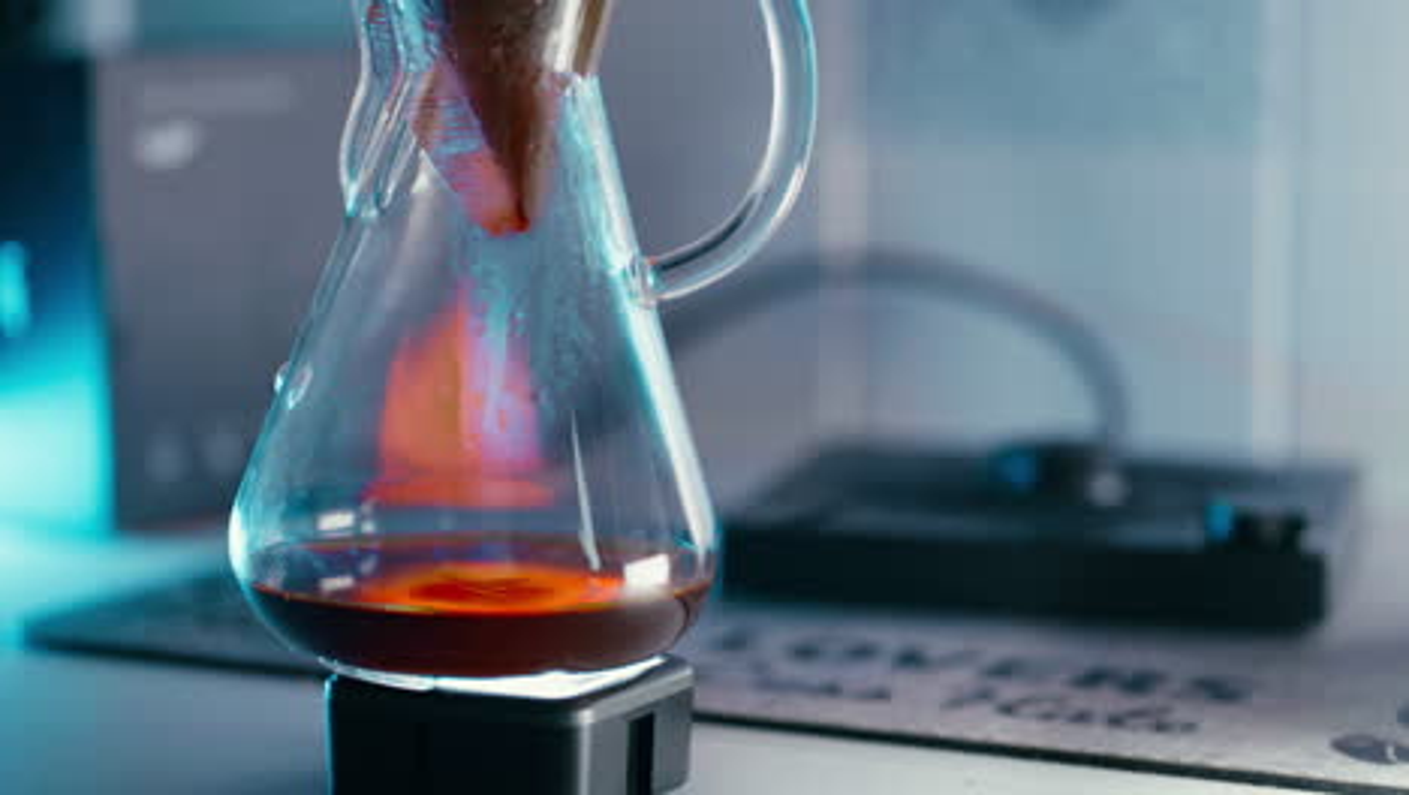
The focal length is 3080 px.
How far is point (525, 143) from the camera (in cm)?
84.2
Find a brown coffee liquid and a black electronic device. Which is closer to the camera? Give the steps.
Brown coffee liquid: at (468, 609), depth: about 81.5 cm
Black electronic device: at (1046, 537), depth: about 111.2 cm
Compare the depths: 81.5 < 111.2
Closer to the camera: brown coffee liquid
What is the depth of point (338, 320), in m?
0.872
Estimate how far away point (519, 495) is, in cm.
85.1
